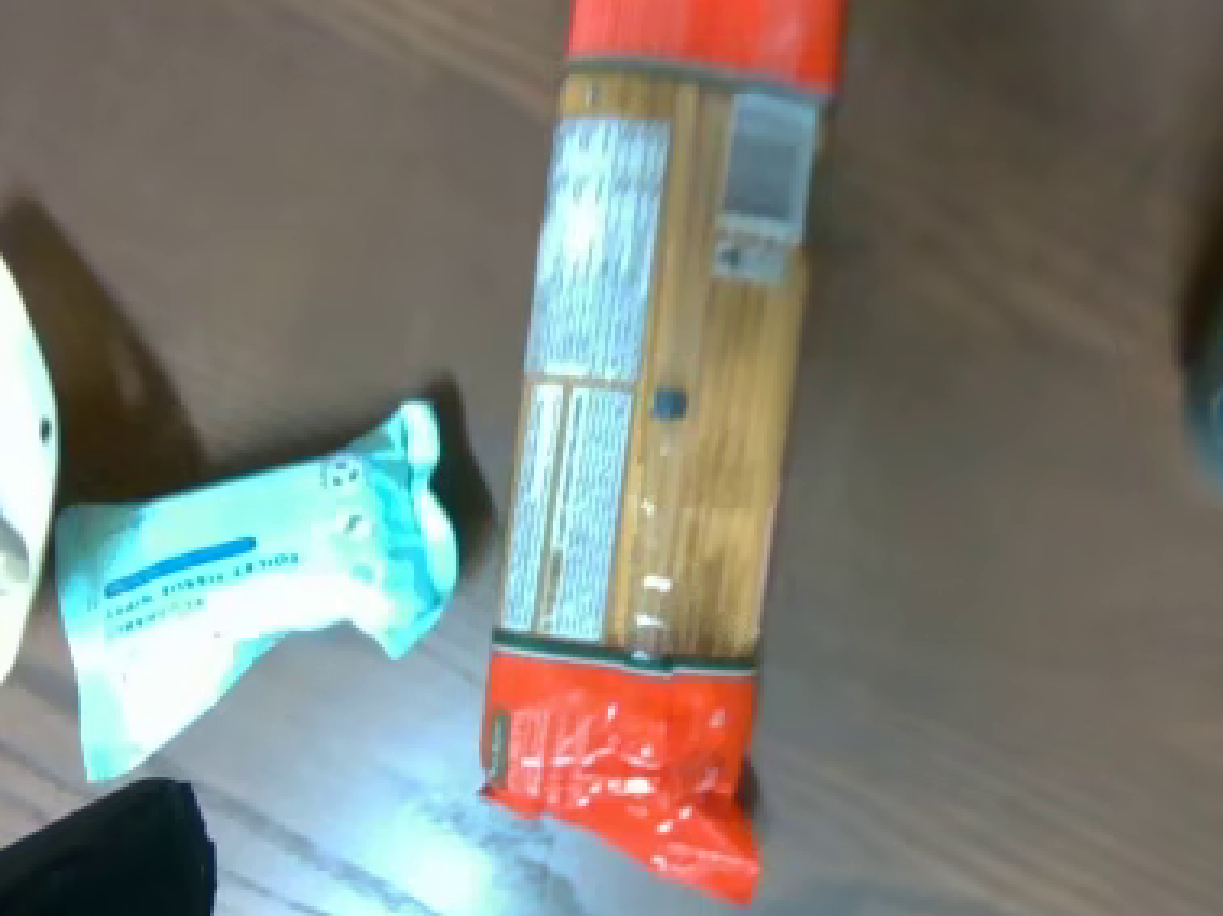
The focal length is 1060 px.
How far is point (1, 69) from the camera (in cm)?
34.7
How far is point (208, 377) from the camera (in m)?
0.346
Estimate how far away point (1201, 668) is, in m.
0.359
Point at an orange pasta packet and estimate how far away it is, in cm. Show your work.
Position in the image: (710, 1)
Edges: (525, 385), (788, 413)
Apparent size = sqrt((788 - 525)^2 + (413 - 385)^2) = 264 px
True size: about 8.2 cm
Depth = focal length * true size / apparent size = 1060 * 8.2 / 264 = 32.9 cm
